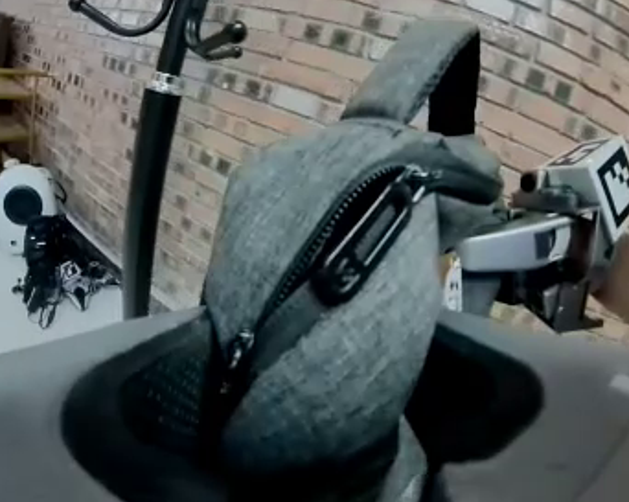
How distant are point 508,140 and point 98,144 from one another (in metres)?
1.41

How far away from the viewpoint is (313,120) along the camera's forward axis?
623 millimetres

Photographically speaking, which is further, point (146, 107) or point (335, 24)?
point (335, 24)

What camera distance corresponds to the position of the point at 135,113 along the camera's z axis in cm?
79.3

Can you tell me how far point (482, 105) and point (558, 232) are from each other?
1.619ft

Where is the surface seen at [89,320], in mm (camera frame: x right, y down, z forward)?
(-902, 333, 975)

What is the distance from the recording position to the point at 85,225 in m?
1.13

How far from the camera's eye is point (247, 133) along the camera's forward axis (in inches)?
27.18

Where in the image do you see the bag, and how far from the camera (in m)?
(339, 263), 0.087 m

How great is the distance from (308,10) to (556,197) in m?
0.67

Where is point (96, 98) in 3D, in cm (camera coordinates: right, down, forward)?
(-90.1, -56.8, 83.1)

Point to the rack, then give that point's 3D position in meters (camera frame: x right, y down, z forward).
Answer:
(162,107), at (-0.190, -0.168, 0.283)

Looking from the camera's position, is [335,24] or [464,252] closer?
[464,252]

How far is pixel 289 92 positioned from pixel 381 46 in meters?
0.25

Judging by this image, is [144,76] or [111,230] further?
[111,230]

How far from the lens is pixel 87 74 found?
807 millimetres

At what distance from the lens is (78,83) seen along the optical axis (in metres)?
0.84

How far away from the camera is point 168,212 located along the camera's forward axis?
89.6 cm

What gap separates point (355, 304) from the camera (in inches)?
3.53
